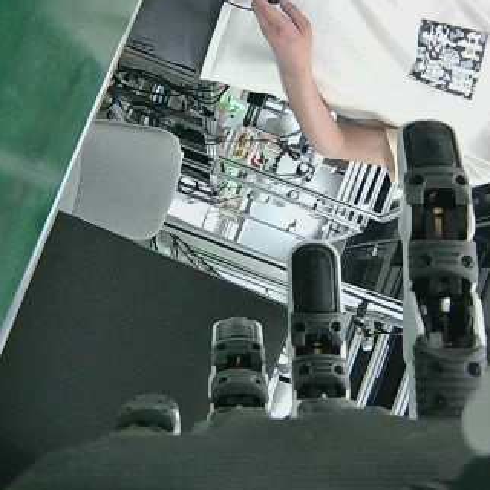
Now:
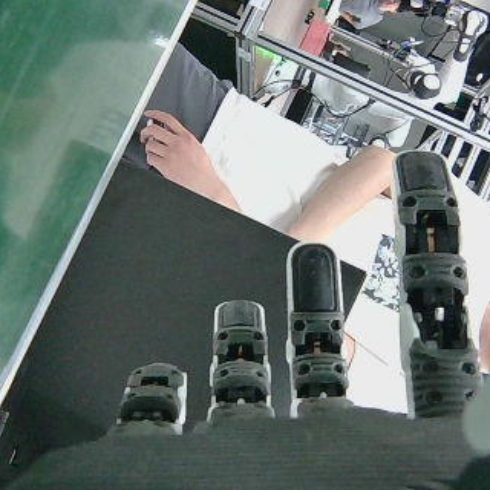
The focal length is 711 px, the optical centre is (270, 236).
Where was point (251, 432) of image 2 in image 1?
on the gripper
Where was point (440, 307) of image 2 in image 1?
moved
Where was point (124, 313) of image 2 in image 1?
[76, 358]
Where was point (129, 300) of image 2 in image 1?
[80, 346]
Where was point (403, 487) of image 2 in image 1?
on the gripper
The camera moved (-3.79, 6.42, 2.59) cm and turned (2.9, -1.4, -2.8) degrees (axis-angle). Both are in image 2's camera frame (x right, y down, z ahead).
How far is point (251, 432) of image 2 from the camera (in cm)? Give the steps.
In image 1: it moves with the camera, so can't triangulate
Depth by eye ≈ 9.2 cm
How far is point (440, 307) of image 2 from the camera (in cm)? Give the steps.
In image 1: it moved, so can't triangulate
Depth by eye ≈ 17.7 cm
